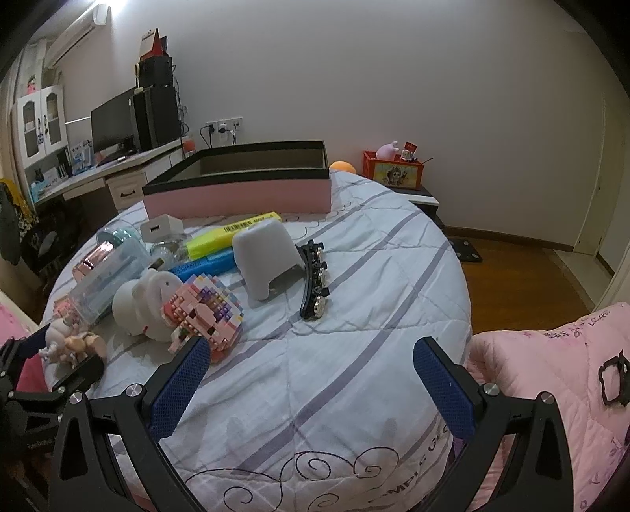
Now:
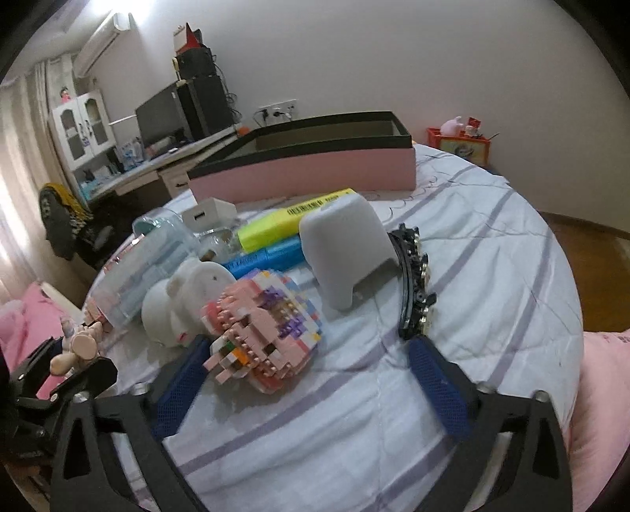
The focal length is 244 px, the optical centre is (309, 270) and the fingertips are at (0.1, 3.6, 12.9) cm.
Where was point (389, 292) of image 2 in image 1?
[296, 288]
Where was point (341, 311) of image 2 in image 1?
[260, 301]
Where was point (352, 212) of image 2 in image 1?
[270, 231]
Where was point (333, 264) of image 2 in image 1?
[255, 269]
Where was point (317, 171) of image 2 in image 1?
[250, 196]
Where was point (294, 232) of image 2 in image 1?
[229, 245]
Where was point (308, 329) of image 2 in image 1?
[234, 313]
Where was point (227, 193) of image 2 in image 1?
[175, 210]
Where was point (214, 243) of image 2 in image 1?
[163, 253]
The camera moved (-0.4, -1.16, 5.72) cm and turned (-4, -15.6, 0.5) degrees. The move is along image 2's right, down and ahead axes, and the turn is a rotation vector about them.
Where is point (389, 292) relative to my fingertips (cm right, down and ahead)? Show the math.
Match in image 1: (296, 288)
Lens distortion: too large to triangulate
Depth ≈ 13.6 cm
Right of the camera ≈ 4.6 cm
Down from the camera ≈ 1.3 cm
From the fingertips = (right, down, depth) − fingertips = (4.6, 1.3, 13.6) − (0.1, 3.6, 12.9) = (4.5, -2.3, 0.7) cm
Between the fingers? no
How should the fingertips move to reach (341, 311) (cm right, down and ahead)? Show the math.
Match in image 1: (260, 301)
Lens distortion: small
With the camera's turn undone = (260, 301) rotated by (4, 15.6, -0.5) degrees = (327, 283)
Shift in y = 283 − 311 = -28 px
Pixels from centre = 283 − 270 = 13 px
Depth = (focal length × move down − pixels from centre × move ahead) / shift = (244 × (-1.16) − 13 × 5.72) / (-28) = (-283.04 − 74.36) / (-28) = -357.4 / (-28) = 12.8 cm
Right of the camera = (x − centre x) × depth / focal length = (341 − 309) × 12.8 / 244 = 1.7 cm
Down from the camera = (y − centre y) × depth / focal length = (311 − 270) × 12.8 / 244 = 2.2 cm
From the fingertips = (right, down, depth) − fingertips = (1.7, 2.2, 12.8) − (0.1, 3.6, 12.9) = (1.6, -1.4, -0.1) cm
Between the fingers? maybe
